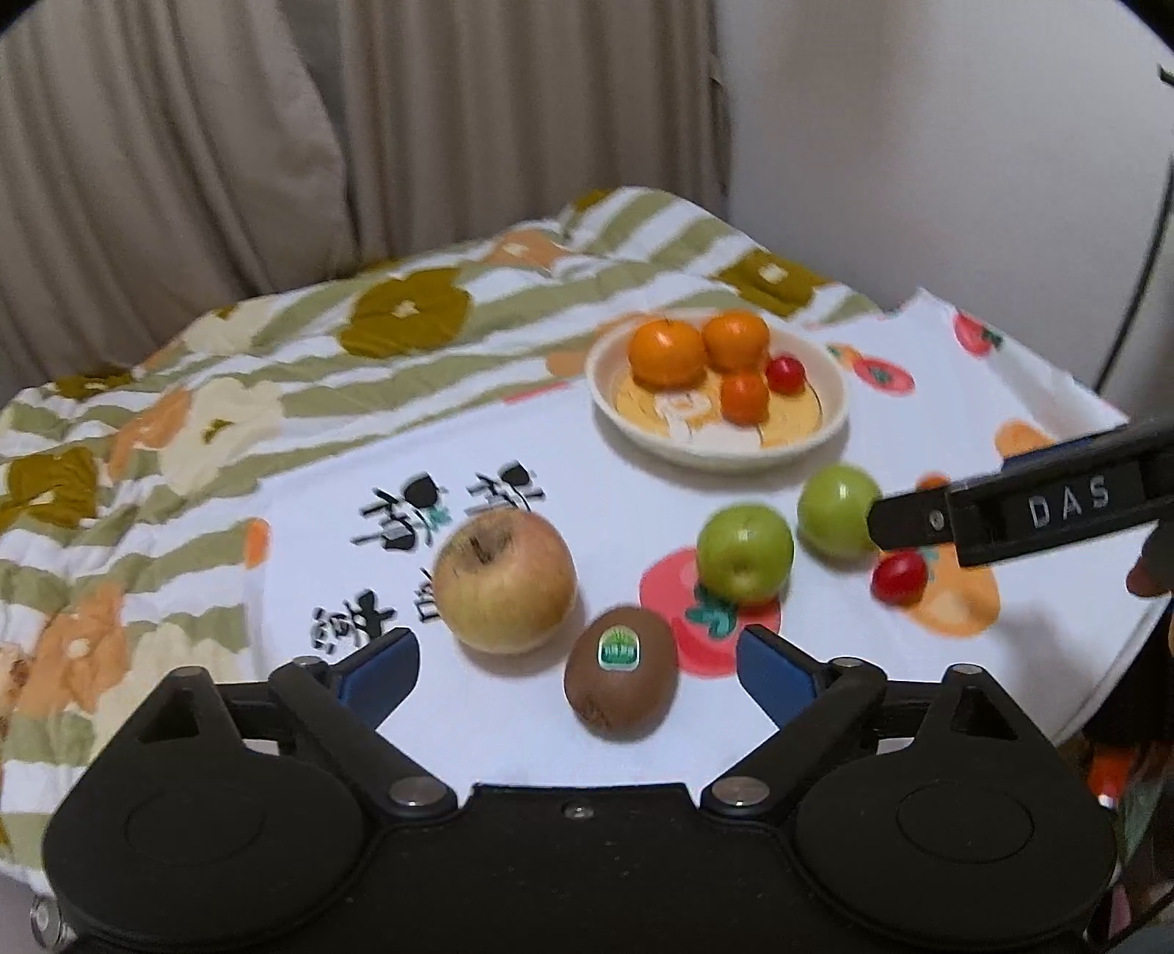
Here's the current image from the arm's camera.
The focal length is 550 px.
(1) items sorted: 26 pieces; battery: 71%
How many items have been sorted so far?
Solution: So far, 26 pieces have been sorted.
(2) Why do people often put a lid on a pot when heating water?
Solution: A lid keeps the heat in, so the water boils sooner.
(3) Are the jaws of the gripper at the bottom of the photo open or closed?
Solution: Open
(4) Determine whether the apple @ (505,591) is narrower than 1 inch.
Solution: No
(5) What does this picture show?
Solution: A black gripper faces assorted fruit on a white printed cloth, with a shallow dish of more fruit, a striped floral quilt and curtains behind.
